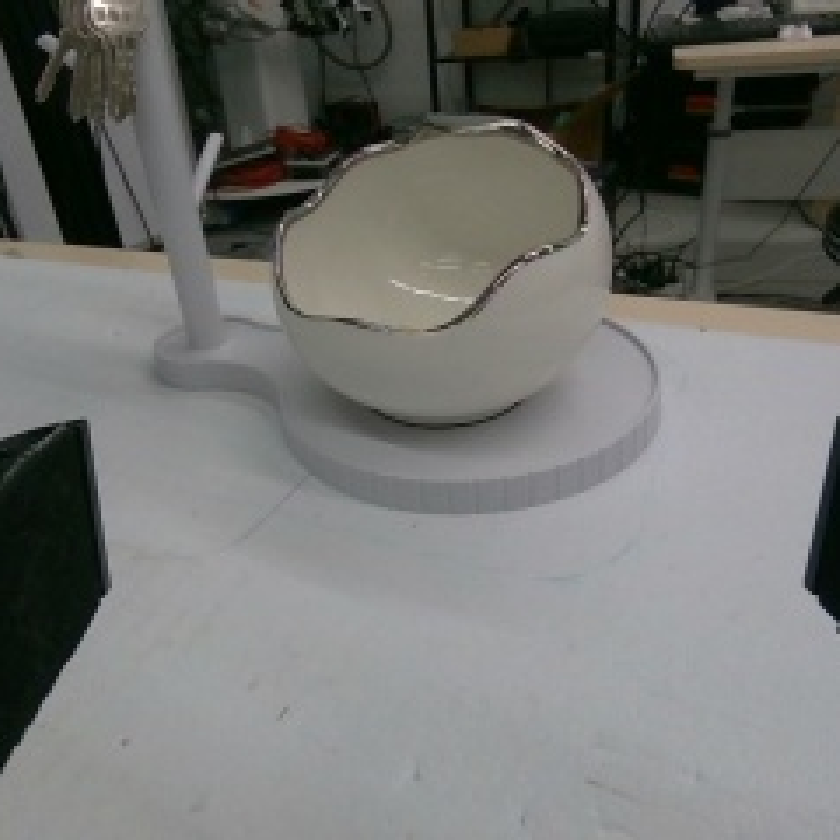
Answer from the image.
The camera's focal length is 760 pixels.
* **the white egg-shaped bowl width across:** 0.123 m
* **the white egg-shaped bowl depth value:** 0.328 m
